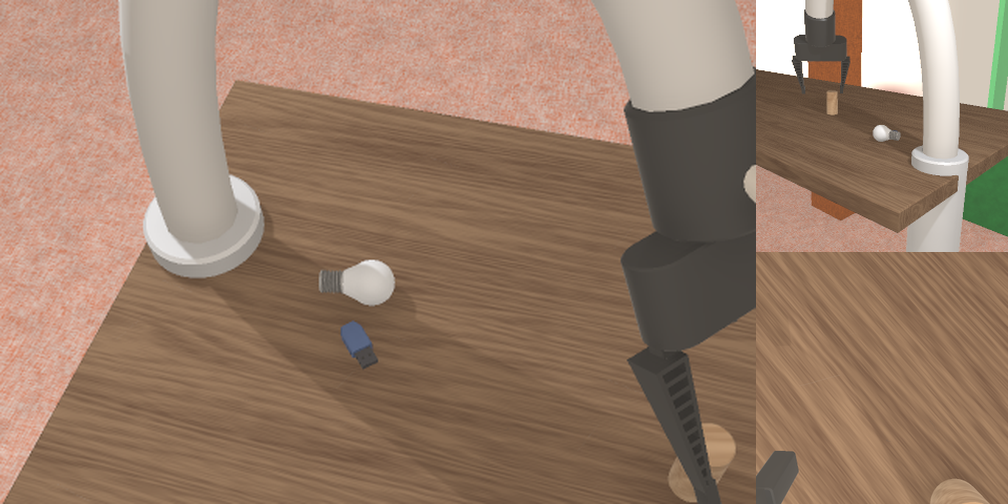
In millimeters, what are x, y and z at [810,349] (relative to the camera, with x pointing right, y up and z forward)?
(-41, 16, 184)

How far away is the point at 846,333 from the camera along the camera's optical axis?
0.601 feet

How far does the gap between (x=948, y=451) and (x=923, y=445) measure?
14 millimetres

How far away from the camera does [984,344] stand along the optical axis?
172 millimetres

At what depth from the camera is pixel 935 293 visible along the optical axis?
0.18 meters

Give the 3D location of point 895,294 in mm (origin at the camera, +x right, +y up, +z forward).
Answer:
(8, 50, 184)

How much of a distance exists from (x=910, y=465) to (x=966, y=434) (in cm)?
3.5

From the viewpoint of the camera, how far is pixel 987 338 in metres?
0.17

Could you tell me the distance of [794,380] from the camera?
0.596 ft

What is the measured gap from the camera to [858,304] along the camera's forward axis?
0.608 feet

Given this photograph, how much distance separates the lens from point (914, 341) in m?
0.18

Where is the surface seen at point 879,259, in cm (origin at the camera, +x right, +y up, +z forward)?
(-0.2, 7.2, 18.9)

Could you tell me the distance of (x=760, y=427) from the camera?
0.18 meters

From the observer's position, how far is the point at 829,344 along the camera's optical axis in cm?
18.3
